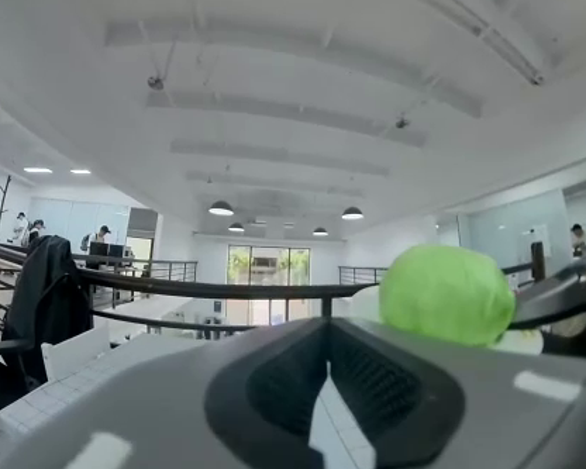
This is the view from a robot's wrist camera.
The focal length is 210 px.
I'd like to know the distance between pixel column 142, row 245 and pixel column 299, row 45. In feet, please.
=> 17.1 feet.
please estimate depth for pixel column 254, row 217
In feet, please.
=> 20.2 feet.
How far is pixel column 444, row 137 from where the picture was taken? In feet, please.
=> 10.6 feet.
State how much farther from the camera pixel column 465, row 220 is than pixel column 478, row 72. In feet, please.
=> 8.9 feet.
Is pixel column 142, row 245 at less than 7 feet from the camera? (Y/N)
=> N.
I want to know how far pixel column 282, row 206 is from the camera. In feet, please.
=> 20.3 feet.
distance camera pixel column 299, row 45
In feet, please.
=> 6.3 feet.
